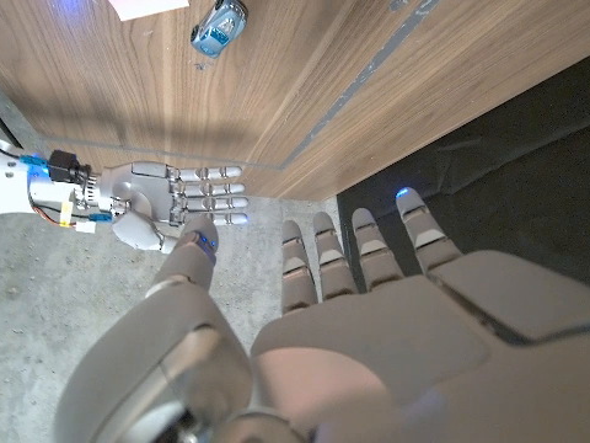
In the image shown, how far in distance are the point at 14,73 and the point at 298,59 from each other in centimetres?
37.1

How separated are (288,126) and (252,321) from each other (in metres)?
0.516

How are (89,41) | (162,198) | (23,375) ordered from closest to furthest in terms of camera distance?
(89,41) < (162,198) < (23,375)

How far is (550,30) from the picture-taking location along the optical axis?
34.5 centimetres

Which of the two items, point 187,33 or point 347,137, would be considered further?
point 347,137

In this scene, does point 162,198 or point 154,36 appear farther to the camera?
point 162,198

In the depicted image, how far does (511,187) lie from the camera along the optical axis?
47.1 centimetres

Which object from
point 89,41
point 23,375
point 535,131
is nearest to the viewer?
point 89,41

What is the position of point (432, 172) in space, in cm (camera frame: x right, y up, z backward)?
(29.2, 9.5, -61.4)

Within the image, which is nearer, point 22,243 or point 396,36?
point 396,36

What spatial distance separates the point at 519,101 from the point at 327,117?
0.300m

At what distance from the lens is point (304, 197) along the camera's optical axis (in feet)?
2.958

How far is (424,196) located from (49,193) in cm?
66.6

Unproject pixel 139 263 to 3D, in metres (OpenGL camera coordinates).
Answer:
(-0.416, -0.104, -0.699)

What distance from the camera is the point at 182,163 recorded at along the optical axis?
0.612 m

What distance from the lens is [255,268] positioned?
812mm

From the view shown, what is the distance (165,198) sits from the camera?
38.7 cm

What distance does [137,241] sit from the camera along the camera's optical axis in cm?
34.7

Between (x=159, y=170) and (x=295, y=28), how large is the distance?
0.817 ft

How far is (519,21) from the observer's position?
0.329m

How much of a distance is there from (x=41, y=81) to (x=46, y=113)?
0.287ft

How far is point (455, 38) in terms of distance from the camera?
34.4 cm

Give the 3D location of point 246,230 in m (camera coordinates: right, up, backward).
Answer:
(-0.152, -0.027, -0.831)
